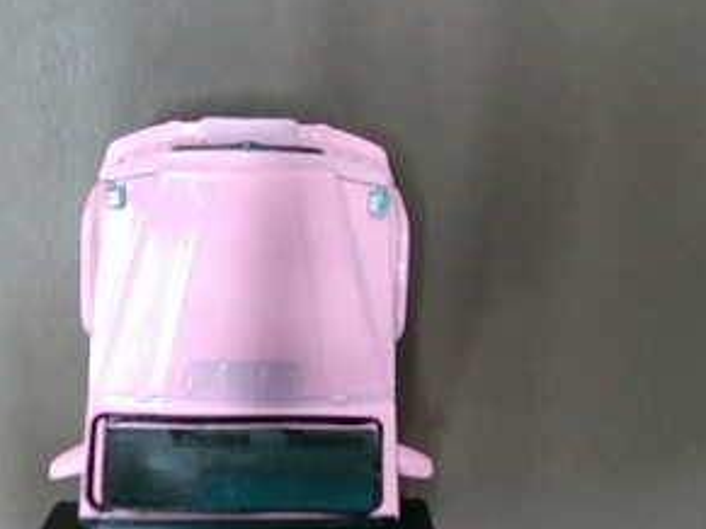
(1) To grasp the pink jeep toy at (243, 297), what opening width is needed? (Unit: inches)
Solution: 2 in
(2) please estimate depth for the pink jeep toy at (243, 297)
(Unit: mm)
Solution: 134 mm
